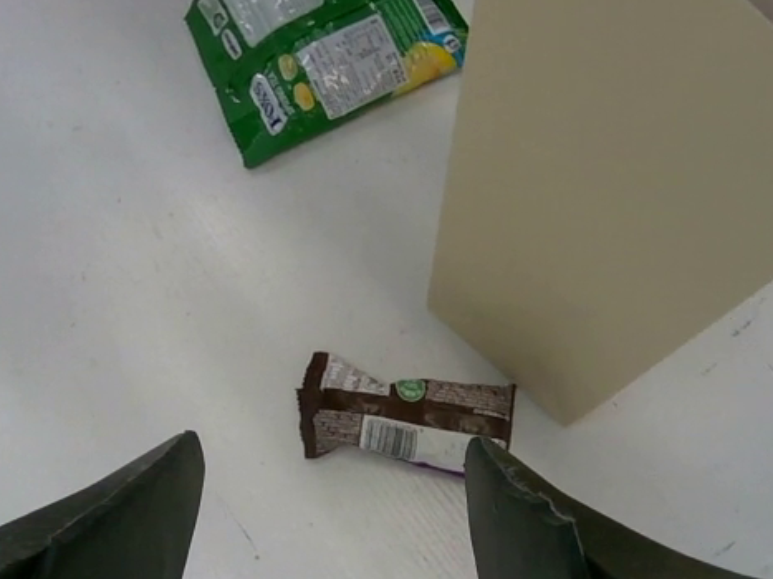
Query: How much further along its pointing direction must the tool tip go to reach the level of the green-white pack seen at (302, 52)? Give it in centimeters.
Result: about 34.9cm
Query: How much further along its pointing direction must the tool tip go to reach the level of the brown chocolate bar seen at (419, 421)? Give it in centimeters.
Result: about 12.4cm
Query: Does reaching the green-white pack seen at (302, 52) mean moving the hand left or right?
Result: left
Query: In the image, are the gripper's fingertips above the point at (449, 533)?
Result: yes
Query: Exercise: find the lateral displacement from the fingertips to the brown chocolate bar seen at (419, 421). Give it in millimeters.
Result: right: 38mm
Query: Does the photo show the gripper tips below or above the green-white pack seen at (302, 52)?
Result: below
